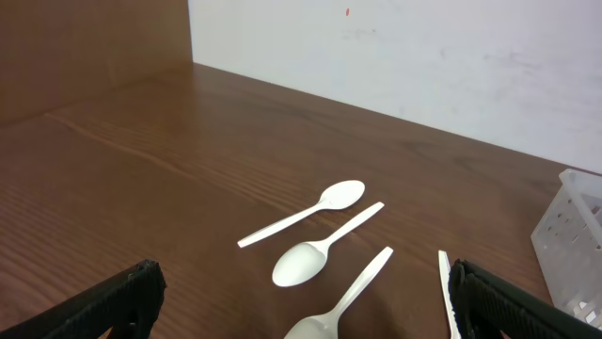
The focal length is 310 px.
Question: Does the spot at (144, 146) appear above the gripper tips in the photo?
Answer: yes

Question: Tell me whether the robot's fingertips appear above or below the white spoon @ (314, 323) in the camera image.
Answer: above

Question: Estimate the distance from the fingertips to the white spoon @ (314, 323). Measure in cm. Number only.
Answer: 17.4

